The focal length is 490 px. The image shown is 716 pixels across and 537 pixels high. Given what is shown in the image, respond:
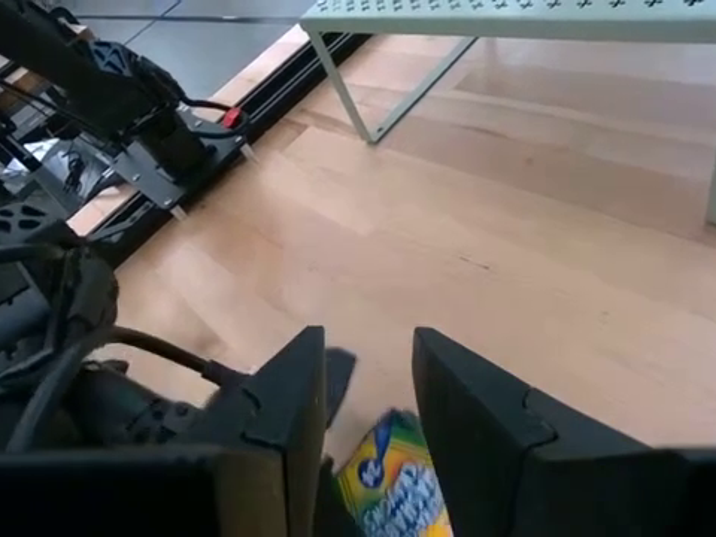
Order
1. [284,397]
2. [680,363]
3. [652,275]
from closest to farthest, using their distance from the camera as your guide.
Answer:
[284,397] < [680,363] < [652,275]

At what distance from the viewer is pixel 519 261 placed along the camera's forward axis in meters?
0.338

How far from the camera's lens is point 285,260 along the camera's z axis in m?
0.429

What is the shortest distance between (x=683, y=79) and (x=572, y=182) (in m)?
0.128

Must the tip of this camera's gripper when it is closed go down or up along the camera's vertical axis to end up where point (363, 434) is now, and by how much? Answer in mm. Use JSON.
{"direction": "down", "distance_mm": 85}

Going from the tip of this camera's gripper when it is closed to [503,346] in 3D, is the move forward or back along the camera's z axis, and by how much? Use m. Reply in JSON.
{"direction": "forward", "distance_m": 0.194}

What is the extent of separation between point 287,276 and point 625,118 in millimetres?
296

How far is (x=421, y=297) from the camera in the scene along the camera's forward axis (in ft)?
1.146

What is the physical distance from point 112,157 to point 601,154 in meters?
0.577

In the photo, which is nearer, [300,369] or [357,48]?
[300,369]

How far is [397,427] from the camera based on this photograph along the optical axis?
0.288 metres

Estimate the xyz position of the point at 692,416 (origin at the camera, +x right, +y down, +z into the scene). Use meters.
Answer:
(0.162, 0.072, 0.244)

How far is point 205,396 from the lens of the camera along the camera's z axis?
36.7 cm

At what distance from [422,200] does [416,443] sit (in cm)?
20.7

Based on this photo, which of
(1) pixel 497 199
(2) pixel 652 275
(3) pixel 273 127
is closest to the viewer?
(2) pixel 652 275

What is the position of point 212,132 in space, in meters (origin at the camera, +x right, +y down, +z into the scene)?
(-0.173, -0.161, 0.562)

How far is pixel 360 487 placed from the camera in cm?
27.2

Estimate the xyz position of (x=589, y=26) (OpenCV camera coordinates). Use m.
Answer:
(0.115, -0.121, 0.246)

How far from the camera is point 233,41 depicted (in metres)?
3.114

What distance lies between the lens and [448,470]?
0.280ft

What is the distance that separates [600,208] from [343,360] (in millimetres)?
205

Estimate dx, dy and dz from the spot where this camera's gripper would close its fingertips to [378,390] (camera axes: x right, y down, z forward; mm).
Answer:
(8, 61, 207)

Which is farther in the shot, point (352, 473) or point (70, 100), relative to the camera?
point (70, 100)

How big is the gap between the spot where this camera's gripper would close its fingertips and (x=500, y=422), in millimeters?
47

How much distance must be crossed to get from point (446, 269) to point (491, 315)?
0.173 ft

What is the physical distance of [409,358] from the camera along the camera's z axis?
323 millimetres

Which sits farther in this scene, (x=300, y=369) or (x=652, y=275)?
(x=652, y=275)
